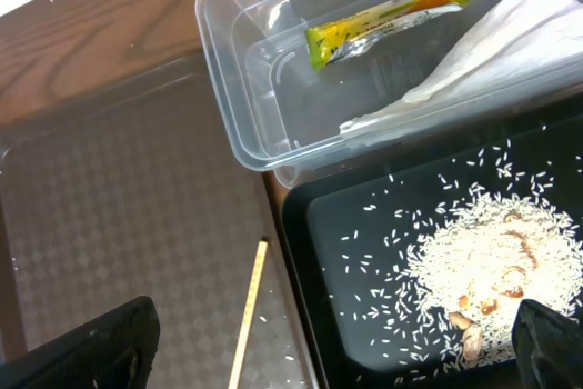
State the lateral offset of the white napkin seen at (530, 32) with respect to the gripper tips. Use cm. Answer in JSON. Positive means left.
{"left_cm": -15.2}
Project the fingertip-to-white napkin vector onto the approach axis: how long is it in cm? Answer in JSON.
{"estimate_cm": 23.2}
